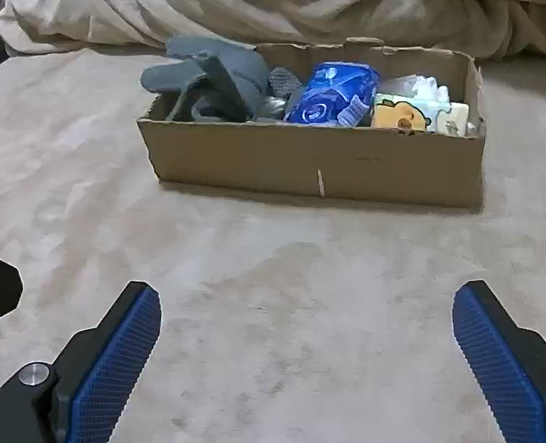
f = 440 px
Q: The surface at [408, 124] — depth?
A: 269 millimetres
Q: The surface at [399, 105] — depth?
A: 270 millimetres
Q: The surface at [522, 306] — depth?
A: 228 millimetres
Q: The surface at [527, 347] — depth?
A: 82 millimetres
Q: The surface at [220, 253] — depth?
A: 304 millimetres
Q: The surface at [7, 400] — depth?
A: 67 millimetres
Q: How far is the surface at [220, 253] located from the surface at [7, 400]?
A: 238 millimetres
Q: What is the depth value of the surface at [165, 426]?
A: 231 millimetres
